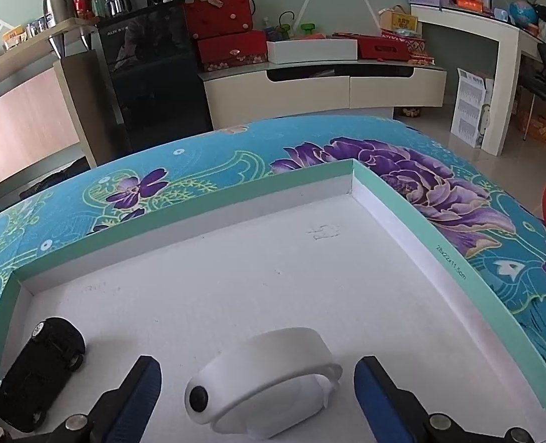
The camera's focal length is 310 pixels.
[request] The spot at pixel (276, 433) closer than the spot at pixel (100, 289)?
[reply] Yep
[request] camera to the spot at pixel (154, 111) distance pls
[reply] 109.5 centimeters
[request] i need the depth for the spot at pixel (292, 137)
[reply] 33.6 centimeters
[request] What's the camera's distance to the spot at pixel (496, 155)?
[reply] 130.5 centimeters
